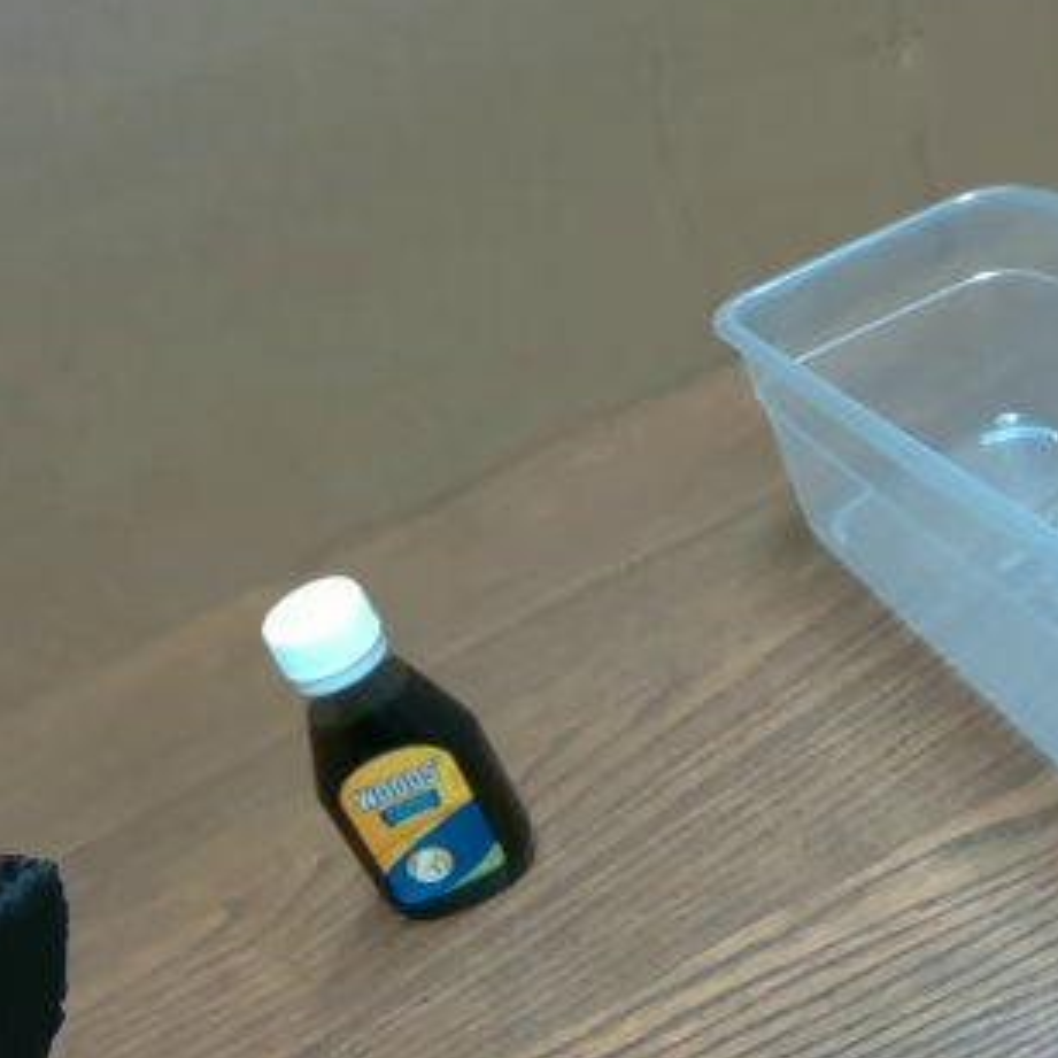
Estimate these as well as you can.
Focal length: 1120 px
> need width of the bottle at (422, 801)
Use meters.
0.048 m
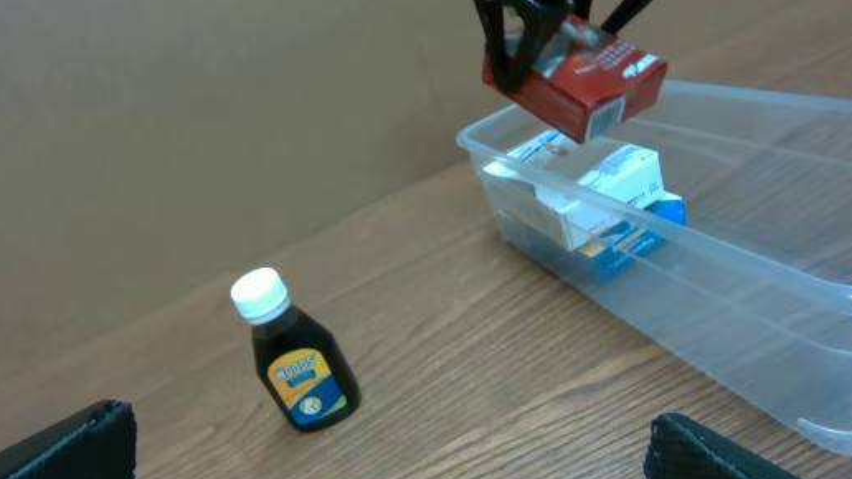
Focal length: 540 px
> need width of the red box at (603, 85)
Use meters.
0.049 m
